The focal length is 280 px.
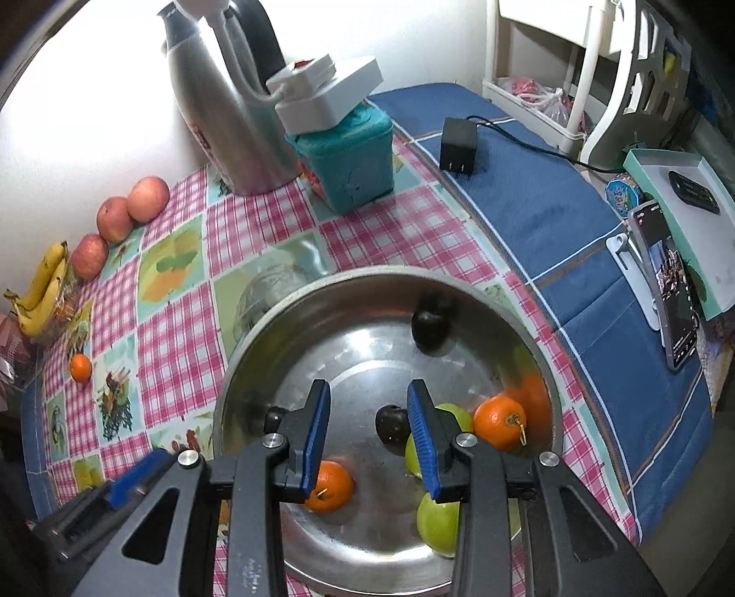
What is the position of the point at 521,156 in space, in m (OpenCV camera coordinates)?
(0.193, -0.198, 0.270)

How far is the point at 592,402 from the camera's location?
0.539ft

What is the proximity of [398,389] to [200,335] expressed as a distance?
0.187m

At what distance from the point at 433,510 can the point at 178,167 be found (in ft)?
1.762

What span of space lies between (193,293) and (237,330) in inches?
3.15

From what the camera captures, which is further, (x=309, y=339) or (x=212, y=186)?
(x=212, y=186)

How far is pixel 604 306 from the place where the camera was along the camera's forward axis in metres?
0.190

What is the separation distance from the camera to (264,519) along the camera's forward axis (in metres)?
0.047

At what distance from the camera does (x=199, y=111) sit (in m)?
0.187

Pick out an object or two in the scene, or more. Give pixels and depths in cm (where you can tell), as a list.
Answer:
- black charger (457, 145): 23.4 cm
- steel thermos jug (230, 115): 20.1 cm
- steel bowl (368, 278): 19.7 cm
- stand (637, 284)
- teal box (349, 161): 20.5 cm

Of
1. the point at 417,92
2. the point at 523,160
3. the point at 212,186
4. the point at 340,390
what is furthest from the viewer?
the point at 417,92

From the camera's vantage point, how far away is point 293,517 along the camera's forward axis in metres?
0.164

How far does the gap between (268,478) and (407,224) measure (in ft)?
0.767

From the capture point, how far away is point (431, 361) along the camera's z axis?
0.200 m

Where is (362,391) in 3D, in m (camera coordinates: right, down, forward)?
(-0.003, 0.055, 0.200)

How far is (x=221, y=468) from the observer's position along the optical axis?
2.63 inches

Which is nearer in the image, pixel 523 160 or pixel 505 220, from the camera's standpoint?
pixel 505 220

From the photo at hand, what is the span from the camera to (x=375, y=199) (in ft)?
0.874
